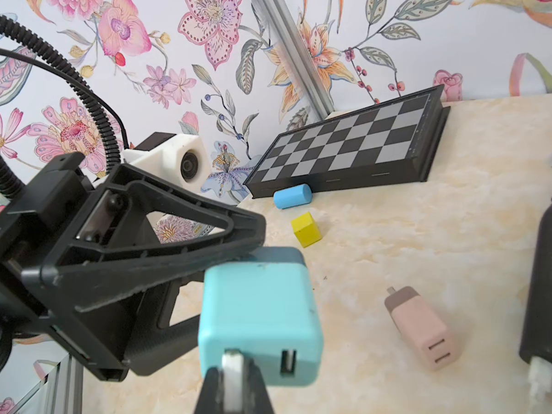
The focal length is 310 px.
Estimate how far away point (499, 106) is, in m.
0.403
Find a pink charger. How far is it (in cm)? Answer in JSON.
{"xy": [426, 333], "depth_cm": 22.6}
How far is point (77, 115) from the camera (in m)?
0.565
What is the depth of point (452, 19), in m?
0.421
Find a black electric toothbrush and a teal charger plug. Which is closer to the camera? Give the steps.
Black electric toothbrush: at (549, 324), depth ≈ 20.4 cm
Teal charger plug: at (261, 320), depth ≈ 9.1 cm
Comparison: 9.1 < 20.4
Closer to the camera: teal charger plug
